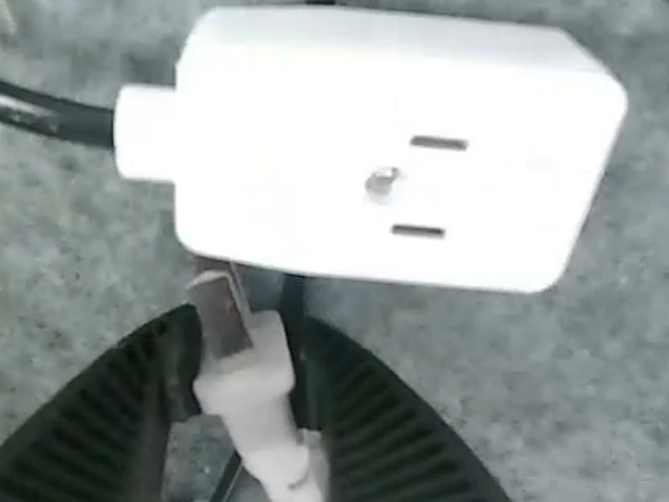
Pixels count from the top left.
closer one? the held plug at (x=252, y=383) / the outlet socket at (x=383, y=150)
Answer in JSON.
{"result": "outlet socket"}
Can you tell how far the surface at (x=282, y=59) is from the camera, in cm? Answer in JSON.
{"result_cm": 8.0}
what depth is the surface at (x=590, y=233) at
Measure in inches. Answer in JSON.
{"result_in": 4.5}
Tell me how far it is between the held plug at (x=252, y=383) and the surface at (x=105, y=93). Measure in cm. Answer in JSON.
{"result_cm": 4.9}
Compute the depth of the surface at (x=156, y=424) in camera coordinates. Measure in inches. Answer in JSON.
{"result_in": 4.0}
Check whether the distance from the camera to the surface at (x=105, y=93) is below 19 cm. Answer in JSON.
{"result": true}
